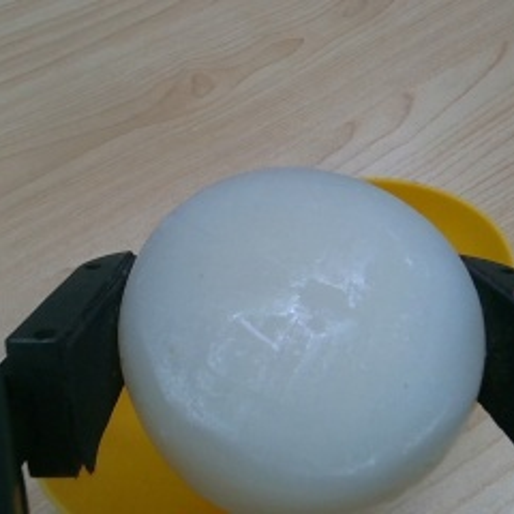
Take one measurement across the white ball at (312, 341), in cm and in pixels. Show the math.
Actual size ≈ 6.1 cm
Edge pixels: (121, 341), (482, 341)
Size in the image = 482 - 121 = 361 px
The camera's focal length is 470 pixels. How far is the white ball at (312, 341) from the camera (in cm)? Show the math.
Distance = focal length × actual size / size in the image = 470 × 6.1 / 361 = 7.9 cm
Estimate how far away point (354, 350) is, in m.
0.071
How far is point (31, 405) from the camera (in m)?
0.068
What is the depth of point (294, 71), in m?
0.225
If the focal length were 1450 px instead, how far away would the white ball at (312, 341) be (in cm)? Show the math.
Distance = focal length × actual size / size in the image = 1450 × 6.1 / 361 = 24.5 cm
